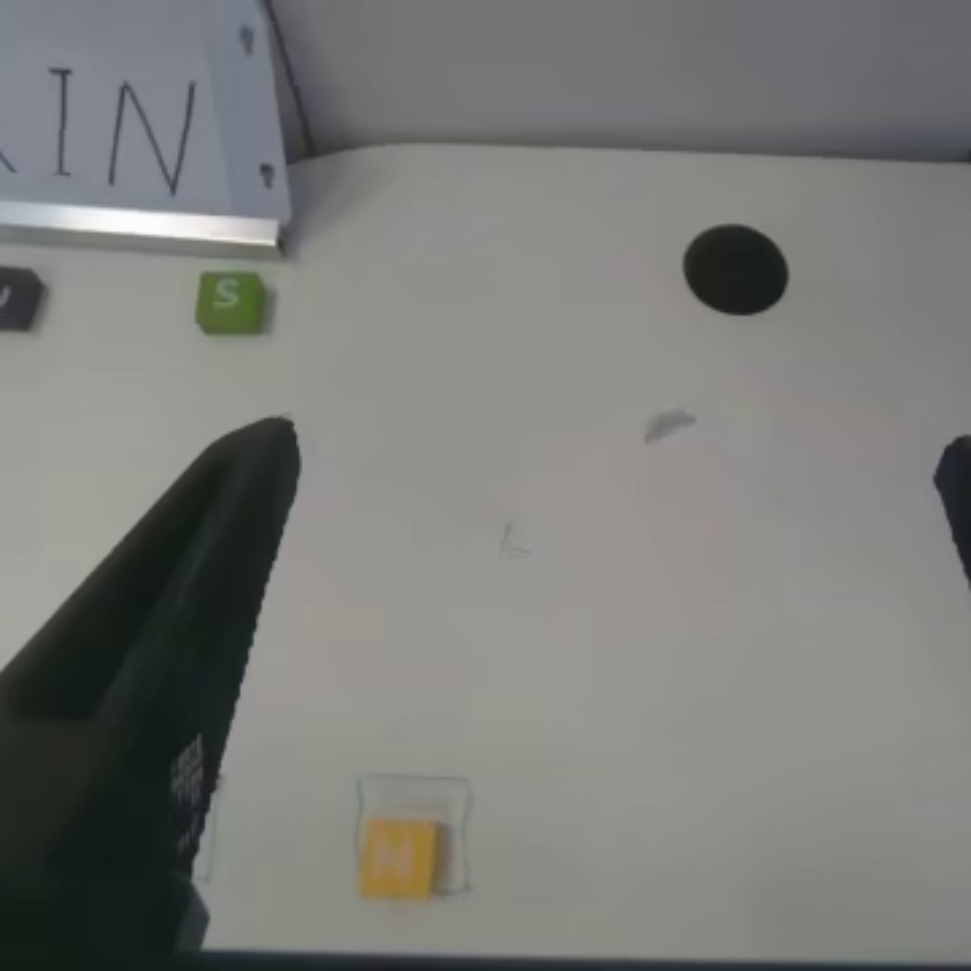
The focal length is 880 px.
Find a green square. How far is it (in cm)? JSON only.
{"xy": [236, 295], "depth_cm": 45.6}
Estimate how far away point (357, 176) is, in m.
0.503
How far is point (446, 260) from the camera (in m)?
0.487
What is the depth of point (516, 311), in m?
0.478
